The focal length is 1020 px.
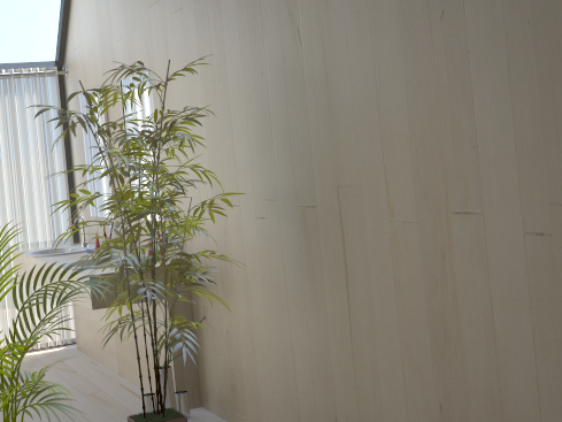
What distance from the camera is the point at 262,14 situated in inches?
165

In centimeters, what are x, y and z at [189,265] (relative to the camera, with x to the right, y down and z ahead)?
(-35, 20, 391)

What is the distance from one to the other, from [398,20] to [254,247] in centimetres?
162

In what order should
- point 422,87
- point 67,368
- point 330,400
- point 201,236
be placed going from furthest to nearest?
point 67,368 > point 201,236 > point 330,400 > point 422,87

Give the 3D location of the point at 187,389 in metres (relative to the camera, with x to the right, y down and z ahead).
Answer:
(-0.49, 0.94, 5.45)

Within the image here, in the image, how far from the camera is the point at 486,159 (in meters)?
2.87

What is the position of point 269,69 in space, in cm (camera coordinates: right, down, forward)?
(-5, -59, 419)

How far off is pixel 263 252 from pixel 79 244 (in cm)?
334

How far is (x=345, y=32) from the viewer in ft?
11.6

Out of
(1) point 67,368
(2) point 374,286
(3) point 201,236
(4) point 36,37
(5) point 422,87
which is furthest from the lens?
(4) point 36,37

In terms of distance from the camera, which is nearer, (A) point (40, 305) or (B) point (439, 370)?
(B) point (439, 370)

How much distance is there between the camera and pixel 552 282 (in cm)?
266

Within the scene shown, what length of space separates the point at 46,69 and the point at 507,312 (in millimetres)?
5493

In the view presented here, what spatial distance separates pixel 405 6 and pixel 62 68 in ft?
16.5

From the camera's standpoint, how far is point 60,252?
23.5 ft

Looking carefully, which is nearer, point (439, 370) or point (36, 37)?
point (439, 370)

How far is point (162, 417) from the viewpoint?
4241 millimetres

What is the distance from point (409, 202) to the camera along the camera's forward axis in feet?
10.8

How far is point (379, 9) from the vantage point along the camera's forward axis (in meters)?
3.31

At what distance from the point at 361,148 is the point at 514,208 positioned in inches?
34.1

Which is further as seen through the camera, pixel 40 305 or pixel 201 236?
pixel 40 305

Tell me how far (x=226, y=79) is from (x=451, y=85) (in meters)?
1.83

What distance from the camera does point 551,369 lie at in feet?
8.90
